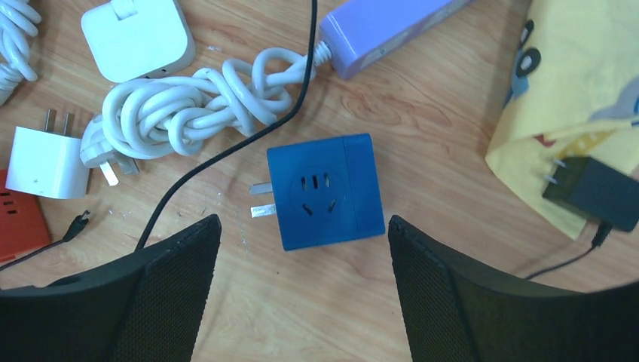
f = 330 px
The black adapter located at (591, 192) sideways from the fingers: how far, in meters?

0.188 m to the right

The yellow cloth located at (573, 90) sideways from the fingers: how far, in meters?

0.163 m to the right

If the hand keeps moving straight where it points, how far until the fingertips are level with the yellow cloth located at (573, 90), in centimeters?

8.7 cm

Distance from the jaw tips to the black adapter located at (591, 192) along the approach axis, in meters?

0.050 m

